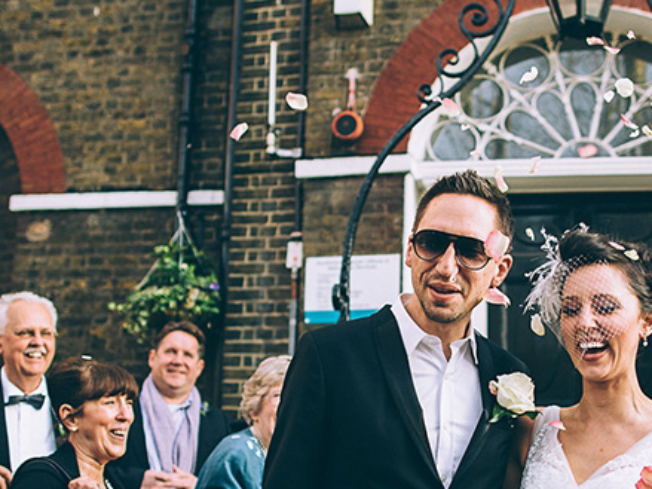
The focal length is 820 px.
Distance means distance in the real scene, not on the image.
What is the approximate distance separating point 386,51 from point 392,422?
15.0 feet

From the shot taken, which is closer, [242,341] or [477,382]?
[477,382]

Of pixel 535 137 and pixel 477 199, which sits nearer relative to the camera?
pixel 477 199

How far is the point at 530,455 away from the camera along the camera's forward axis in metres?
2.35

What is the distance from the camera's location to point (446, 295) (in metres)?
2.17

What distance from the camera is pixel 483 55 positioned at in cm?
416

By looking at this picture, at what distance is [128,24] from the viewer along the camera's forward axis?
7.22 meters

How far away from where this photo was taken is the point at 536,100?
20.1 ft

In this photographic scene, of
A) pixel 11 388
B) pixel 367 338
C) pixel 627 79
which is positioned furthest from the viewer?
pixel 627 79

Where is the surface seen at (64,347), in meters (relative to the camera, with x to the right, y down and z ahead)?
(-2.00, 0.81, 6.59)

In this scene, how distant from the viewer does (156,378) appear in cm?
449

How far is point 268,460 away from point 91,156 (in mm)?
5337

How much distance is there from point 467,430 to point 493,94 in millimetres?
4448

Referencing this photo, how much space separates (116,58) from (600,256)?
559 cm

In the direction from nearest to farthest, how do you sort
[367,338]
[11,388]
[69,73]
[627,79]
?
[367,338]
[11,388]
[627,79]
[69,73]

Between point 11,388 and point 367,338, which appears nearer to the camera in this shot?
point 367,338

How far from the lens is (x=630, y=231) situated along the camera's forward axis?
5.94m

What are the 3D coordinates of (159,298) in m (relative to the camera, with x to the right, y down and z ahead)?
(-1.15, 0.39, 5.93)

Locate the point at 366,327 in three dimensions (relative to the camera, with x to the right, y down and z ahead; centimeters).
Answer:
(11, 23, 224)

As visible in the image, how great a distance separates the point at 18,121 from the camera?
7183 mm

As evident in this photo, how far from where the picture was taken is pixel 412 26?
20.4 ft

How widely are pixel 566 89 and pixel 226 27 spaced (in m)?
2.80

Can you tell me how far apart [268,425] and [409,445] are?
5.49ft
